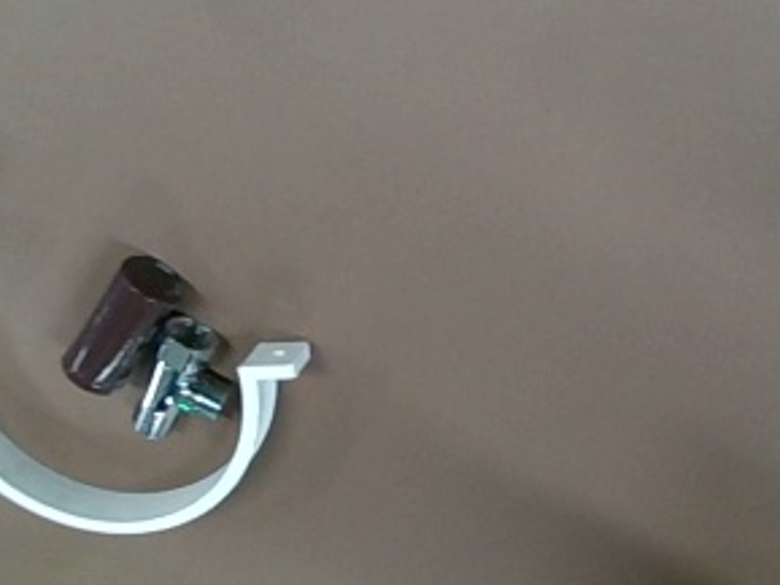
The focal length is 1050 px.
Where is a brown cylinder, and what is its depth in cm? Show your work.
Position in the image: (144, 295)
Endpoints: (85, 389), (163, 263)
Size in pixels = sqrt((163 - 85)^2 + (389 - 263)^2) = 148 px
True size ≈ 6.7 cm
Distance from the camera = focal length * true size / size in pixels = 1050 * 6.7 / 148 = 47.5 cm
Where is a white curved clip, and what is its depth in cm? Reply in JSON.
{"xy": [66, 500], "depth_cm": 51.2}
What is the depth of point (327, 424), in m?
0.493
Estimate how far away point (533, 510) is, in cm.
50.5
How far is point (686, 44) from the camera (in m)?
0.405
